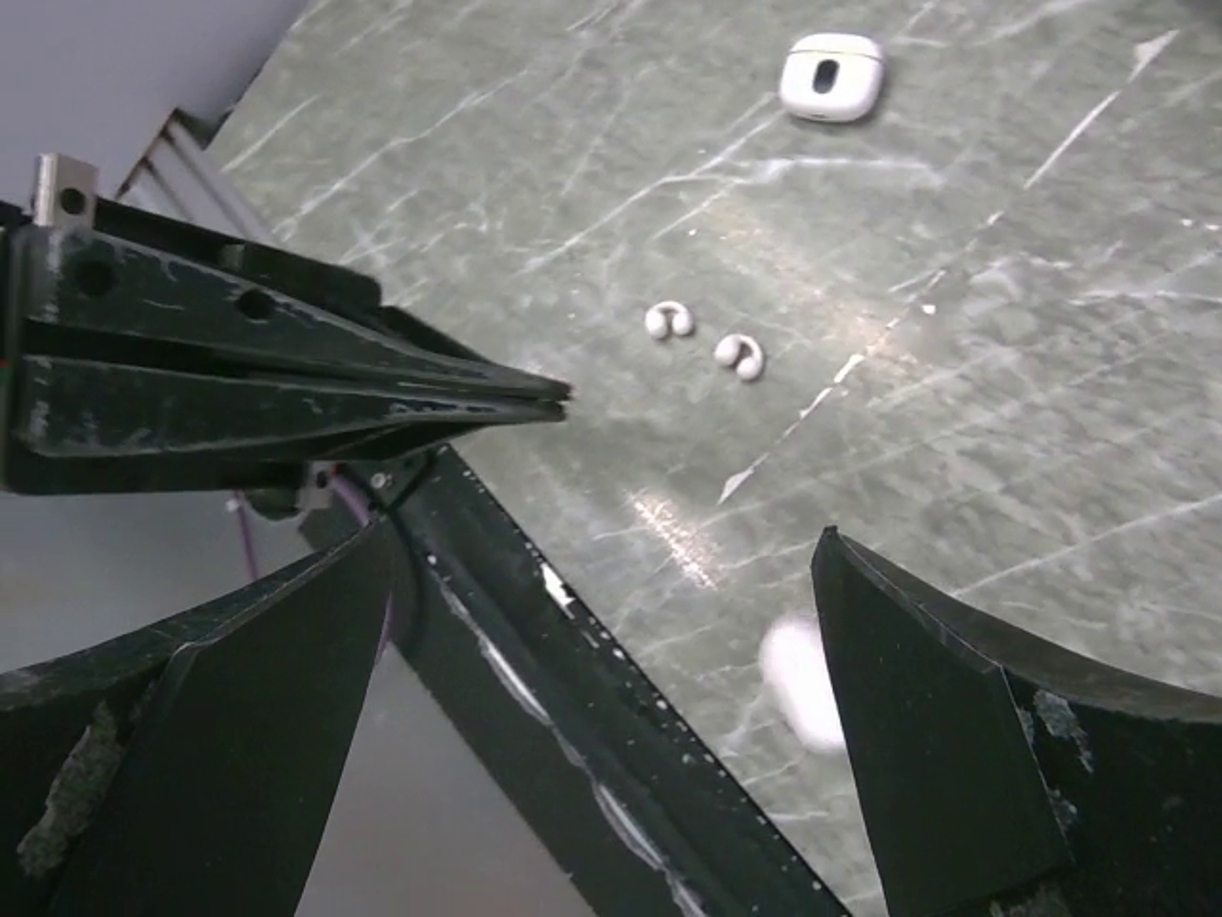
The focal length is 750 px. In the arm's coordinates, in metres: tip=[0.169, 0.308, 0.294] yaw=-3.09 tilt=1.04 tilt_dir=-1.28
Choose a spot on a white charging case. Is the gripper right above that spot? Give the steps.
White charging case: at (833, 71)
Spot straight below the gripper: (816, 543)
Error right in the image ≈ 0.021 m
Error up in the image ≈ 0.253 m
Image right, in the arm's axes = (cos(yaw), sin(yaw)) = (cos(-3.09), sin(-3.09)) = (-0.999, -0.052)
Image up, in the arm's axes = (-sin(yaw), cos(yaw)) = (0.052, -0.999)
Move = error right × image right + error up × image up = 0.021 × (-0.999, -0.052) + 0.253 × (0.052, -0.999) = (-0.008, -0.254) m
Target = tip + move = (0.169, 0.308) + (-0.008, -0.254) = (0.161, 0.054) m
Length of the move = √((-0.008)² + (-0.254)²) = 0.254 m
Lined up (within 0.02 m)? 0.254 ≥ 0.02, so no
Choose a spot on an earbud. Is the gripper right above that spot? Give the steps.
Earbud: at (739, 352)
Spot straight below the gripper: (816, 543)
Error right in the image ≈ -0.038 m
Error up in the image ≈ 0.108 m
Image right, in the arm's axes = (cos(yaw), sin(yaw)) = (cos(-3.09), sin(-3.09)) = (-0.999, -0.052)
Image up, in the arm's axes = (-sin(yaw), cos(yaw)) = (0.052, -0.999)
Move = error right × image right + error up × image up = -0.038 × (-0.999, -0.052) + 0.108 × (0.052, -0.999) = (0.044, -0.106) m
Target = tip + move = (0.169, 0.308) + (0.044, -0.106) = (0.213, 0.202) m
Length of the move = √(0.044² + (-0.106)²) = 0.115 m
Lined up (within 0.02 m)? 0.115 ≥ 0.02, so no
